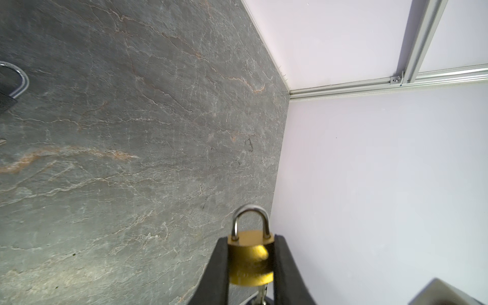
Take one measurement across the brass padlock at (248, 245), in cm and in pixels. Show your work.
Physical span ≈ 2.2 cm
Opposite edges: (228, 245), (273, 245)
Apparent span = 273 − 228 = 45 px
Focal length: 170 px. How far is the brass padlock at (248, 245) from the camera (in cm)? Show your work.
Distance from the camera = focal length × physical span ÷ apparent span = 170 × 2.2 ÷ 45 = 8.3 cm
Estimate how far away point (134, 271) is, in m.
0.247
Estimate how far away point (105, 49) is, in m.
0.206
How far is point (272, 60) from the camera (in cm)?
58.0
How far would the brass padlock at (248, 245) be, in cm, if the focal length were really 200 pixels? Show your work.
Distance from the camera = focal length × physical span ÷ apparent span = 200 × 2.2 ÷ 45 = 9.8 cm
